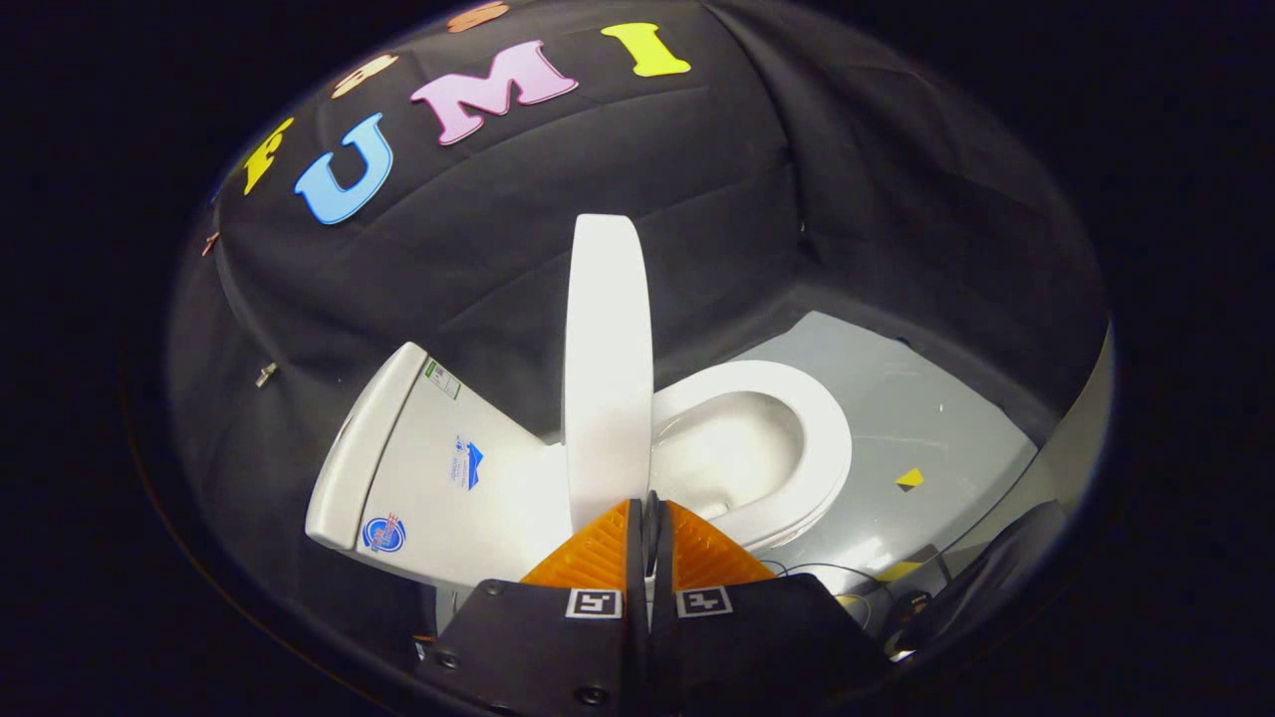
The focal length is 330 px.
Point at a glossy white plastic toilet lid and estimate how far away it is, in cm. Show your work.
Pixel: (607, 367)
Opposite edges: (564, 372), (652, 374)
Apparent size = √((652 - 564)² + (374 - 372)²) = 88 px
Real size ≈ 3.5 cm
Distance = focal length · real size / apparent size = 330 · 3.5 / 88 = 13.1 cm
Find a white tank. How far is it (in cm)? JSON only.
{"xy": [418, 469], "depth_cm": 27.3}
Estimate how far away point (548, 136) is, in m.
0.517
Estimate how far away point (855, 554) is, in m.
0.482
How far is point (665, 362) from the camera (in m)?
1.064
